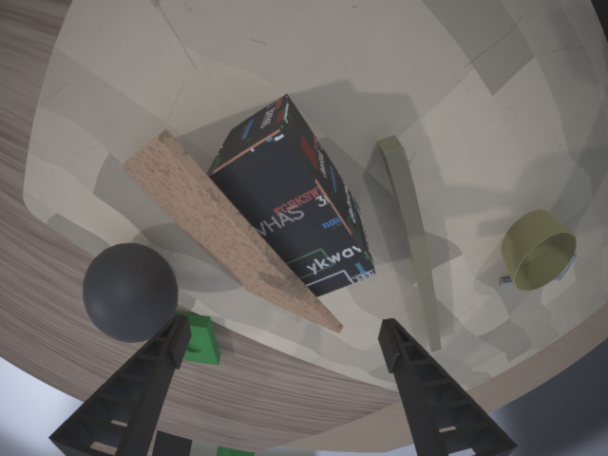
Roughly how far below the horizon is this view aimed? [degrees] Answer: About 52 degrees.
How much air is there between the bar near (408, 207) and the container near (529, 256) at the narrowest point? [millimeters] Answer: About 59 mm.
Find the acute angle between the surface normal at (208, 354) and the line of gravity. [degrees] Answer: About 0 degrees.
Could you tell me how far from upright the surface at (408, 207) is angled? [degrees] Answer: About 90 degrees.
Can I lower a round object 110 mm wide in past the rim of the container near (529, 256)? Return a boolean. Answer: False
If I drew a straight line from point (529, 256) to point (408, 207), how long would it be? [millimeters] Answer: About 138 mm.
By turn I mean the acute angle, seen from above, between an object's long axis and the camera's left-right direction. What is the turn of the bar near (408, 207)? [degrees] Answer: About 66 degrees.
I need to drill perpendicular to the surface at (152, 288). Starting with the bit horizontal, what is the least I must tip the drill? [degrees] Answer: About 14 degrees.
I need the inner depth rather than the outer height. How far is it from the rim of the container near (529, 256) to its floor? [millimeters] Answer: About 24 mm.
